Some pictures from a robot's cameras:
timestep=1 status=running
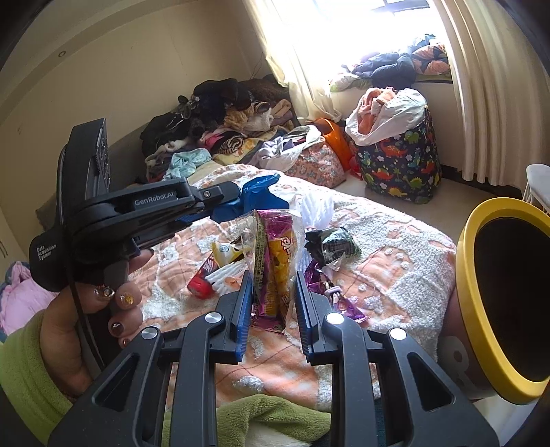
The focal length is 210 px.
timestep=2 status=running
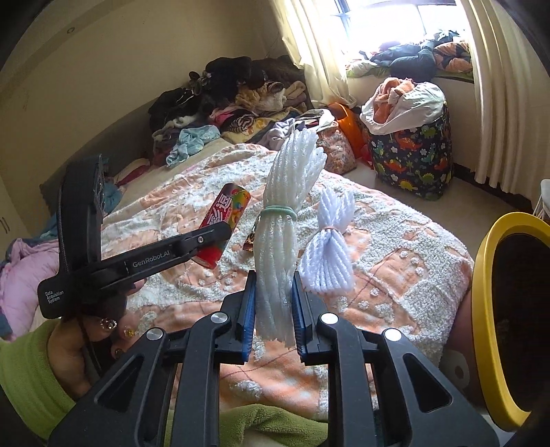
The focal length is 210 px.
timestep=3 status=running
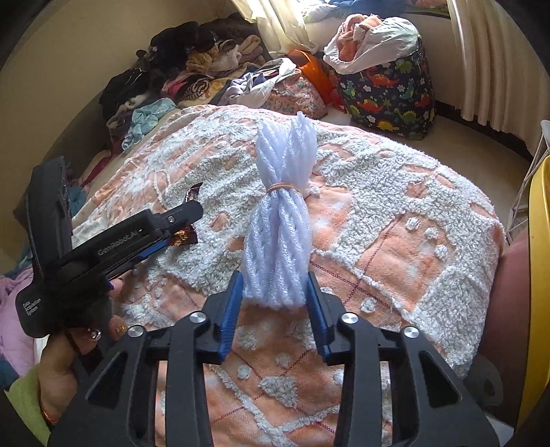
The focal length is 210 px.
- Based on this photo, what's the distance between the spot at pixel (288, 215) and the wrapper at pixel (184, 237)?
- Estimated: 117 mm.
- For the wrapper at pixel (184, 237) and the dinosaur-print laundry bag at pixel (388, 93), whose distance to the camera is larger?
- It would be the dinosaur-print laundry bag.
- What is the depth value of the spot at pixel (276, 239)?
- It's about 126 mm away.
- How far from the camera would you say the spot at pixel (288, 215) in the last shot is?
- Approximately 129 mm.
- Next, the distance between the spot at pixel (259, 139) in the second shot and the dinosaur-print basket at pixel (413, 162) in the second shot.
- I get 1136 mm.
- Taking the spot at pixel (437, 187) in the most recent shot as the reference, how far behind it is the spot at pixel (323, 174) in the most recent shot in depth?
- I'd say 53 mm.
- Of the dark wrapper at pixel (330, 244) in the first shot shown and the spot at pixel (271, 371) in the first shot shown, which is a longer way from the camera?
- The dark wrapper at pixel (330, 244) in the first shot shown, I'd say.
